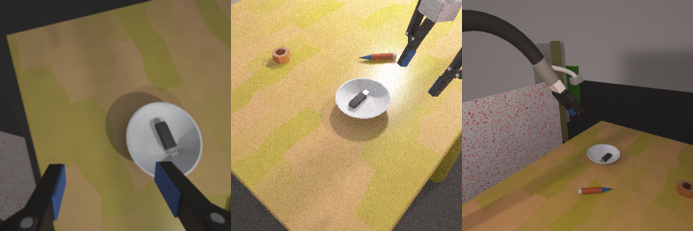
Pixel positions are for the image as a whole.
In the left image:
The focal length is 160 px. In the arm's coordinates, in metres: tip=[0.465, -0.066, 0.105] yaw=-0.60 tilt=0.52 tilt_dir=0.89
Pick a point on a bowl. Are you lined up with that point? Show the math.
Bowl: pixel (151, 143)
Where the gripper would land: (98, 162)
Error right in the picture ≈ 0.084 m
Error up in the picture ≈ 0.027 m
Picture right, in the arm's axes = (cos(yaw), sin(yaw)) = (cos(-0.60), sin(-0.60)) = (0.825, -0.565)
Picture up, in the arm's axes = (-sin(yaw), cos(yaw)) = (0.565, 0.825)
Move = error right × picture right + error up × picture up = 0.084 × (0.825, -0.565) + 0.027 × (0.565, 0.825) = (0.085, -0.025) m
Target = tip + move = (0.465, -0.066) + (0.085, -0.025) = (0.550, -0.091) m
Distance to move = √(0.085² + (-0.025)²) = 0.089 m
Lined up (within 0.02 m)? 0.089 ≥ 0.02, so no
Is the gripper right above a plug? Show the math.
Plug: pixel (166, 138)
Where the gripper would land: (98, 162)
Error right in the picture ≈ 0.106 m
Error up in the picture ≈ 0.033 m
Picture right, in the arm's axes = (cos(yaw), sin(yaw)) = (cos(-0.60), sin(-0.60)) = (0.825, -0.565)
Picture up, in the arm's axes = (-sin(yaw), cos(yaw)) = (0.565, 0.825)
Move = error right × picture right + error up × picture up = 0.106 × (0.825, -0.565) + 0.033 × (0.565, 0.825) = (0.106, -0.033) m
Target = tip + move = (0.465, -0.066) + (0.106, -0.033) = (0.571, -0.099) m
Distance to move = √(0.106² + (-0.033)²) = 0.111 m
Lined up (within 0.02 m)? 0.111 ≥ 0.02, so no
